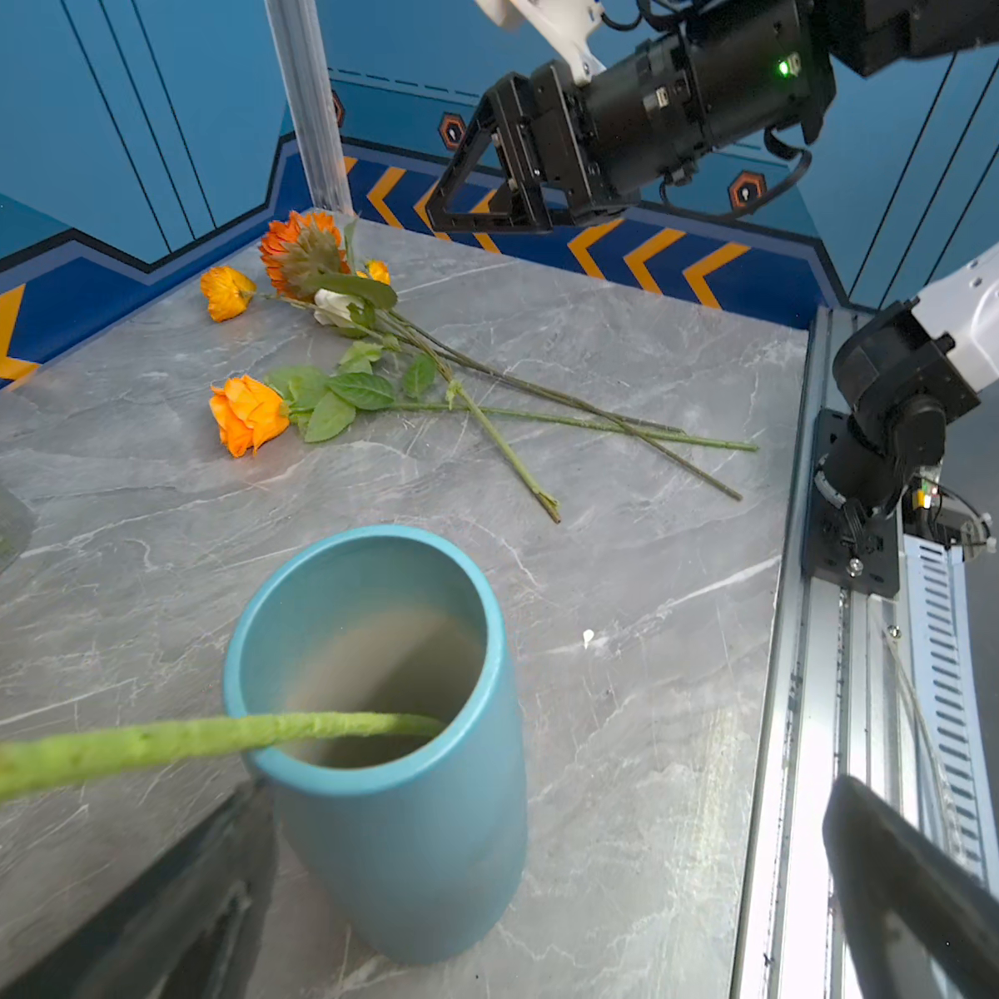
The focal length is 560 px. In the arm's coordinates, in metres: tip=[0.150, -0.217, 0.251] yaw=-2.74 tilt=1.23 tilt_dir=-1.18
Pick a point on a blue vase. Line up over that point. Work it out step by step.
Blue vase: at (410, 830)
Spot straight below the gripper: (522, 977)
Offset right in the picture ≈ -0.034 m
Offset up in the picture ≈ 0.012 m
Picture right, in the arm's axes = (cos(yaw), sin(yaw)) = (cos(-2.74), sin(-2.74)) = (-0.920, -0.391)
Picture up, in the arm's axes = (-sin(yaw), cos(yaw)) = (0.391, -0.920)
Move = offset right × picture right + offset up × picture up = -0.034 × (-0.920, -0.391) + 0.012 × (0.391, -0.920) = (0.036, 0.002) m
New position = tip + move = (0.150, -0.217) + (0.036, 0.002) = (0.186, -0.215) m
Length of the move = √(0.036² + 0.002²) = 0.036 m
Already lined up (within 0.02 m)? 0.036 ≥ 0.02, so no
